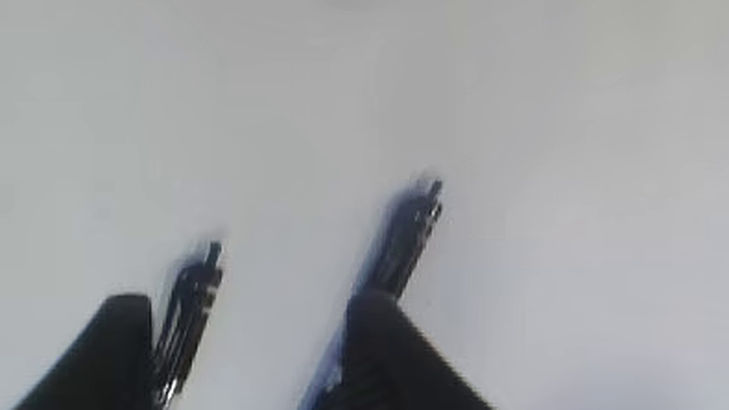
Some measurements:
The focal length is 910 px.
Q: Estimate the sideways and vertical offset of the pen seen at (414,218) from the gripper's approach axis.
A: It's 0.067 metres to the right and 0.091 metres down.
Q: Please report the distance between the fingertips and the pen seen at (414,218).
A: Distance is 0.244 metres.
